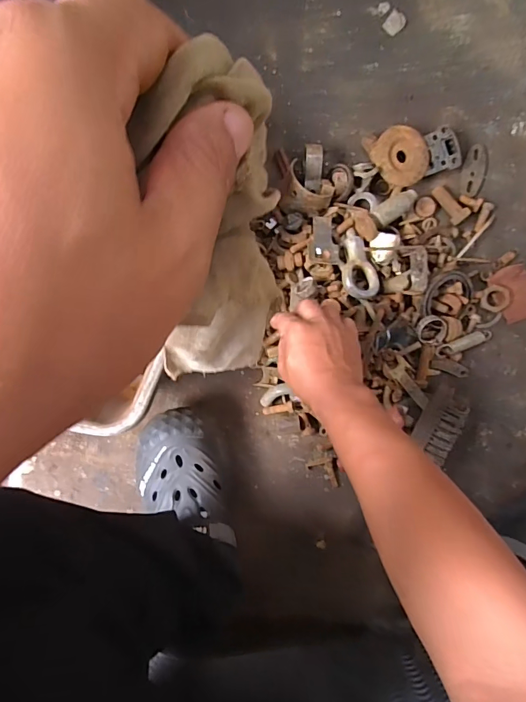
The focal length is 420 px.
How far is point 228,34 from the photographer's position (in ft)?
1.657

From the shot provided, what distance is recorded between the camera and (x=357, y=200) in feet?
1.750

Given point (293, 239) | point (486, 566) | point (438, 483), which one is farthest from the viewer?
point (293, 239)

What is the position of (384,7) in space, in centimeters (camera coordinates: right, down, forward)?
(15.0, -42.4, 52.1)

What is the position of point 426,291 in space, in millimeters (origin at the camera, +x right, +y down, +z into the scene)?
(199, -73, 515)

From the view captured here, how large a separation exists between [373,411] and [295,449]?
22.4 centimetres

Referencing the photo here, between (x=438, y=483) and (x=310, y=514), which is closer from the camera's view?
(x=438, y=483)

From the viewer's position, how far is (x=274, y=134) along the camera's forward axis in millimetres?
533

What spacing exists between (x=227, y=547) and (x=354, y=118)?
543 millimetres

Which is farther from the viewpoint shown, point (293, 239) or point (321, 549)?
point (321, 549)

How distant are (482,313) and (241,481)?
15.25 inches

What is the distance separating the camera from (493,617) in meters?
0.231

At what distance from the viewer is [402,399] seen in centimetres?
55.5

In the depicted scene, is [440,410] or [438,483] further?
[440,410]

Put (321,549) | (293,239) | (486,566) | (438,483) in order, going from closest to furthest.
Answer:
(486,566)
(438,483)
(293,239)
(321,549)

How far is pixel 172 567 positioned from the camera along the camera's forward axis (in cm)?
37.4

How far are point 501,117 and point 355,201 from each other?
21.1 cm

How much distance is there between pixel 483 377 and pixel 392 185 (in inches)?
10.86

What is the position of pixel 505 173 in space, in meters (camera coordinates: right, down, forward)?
(0.309, -0.226, 0.537)

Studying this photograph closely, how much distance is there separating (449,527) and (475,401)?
32.7 centimetres

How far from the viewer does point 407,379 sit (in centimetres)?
53.5

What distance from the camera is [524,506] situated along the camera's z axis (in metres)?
0.533

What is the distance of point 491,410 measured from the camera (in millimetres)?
554
